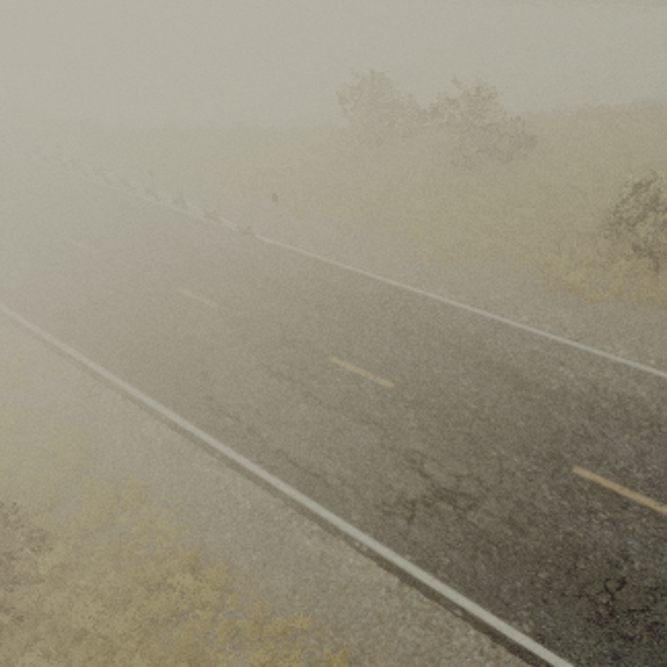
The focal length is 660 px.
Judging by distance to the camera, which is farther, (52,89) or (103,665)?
(52,89)

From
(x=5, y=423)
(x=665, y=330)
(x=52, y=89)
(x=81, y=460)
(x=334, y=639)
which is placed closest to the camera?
(x=334, y=639)

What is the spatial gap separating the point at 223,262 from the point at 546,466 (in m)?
14.3

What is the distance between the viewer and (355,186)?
26352 millimetres

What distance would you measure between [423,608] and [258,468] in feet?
18.0

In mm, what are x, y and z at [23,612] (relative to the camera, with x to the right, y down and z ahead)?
(-6251, 5852, 14622)

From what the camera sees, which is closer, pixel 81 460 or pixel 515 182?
pixel 81 460

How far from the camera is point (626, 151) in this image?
23.3 m

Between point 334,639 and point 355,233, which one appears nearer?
point 334,639

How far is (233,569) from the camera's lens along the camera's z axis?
541 inches

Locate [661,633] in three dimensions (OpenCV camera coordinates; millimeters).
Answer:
(5430, 4972, 9741)

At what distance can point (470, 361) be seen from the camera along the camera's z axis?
16383mm

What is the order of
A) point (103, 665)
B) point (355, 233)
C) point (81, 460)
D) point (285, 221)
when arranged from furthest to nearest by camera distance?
point (285, 221) → point (355, 233) → point (81, 460) → point (103, 665)

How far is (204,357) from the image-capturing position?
19.6 metres

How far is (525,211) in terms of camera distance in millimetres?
21393

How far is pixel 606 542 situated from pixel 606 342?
617cm

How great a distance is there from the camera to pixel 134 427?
18351 millimetres

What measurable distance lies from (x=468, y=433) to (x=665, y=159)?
14.0 meters

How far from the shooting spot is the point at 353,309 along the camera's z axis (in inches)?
770

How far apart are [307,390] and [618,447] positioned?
7.89 metres

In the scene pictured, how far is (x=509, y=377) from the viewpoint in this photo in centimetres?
1551
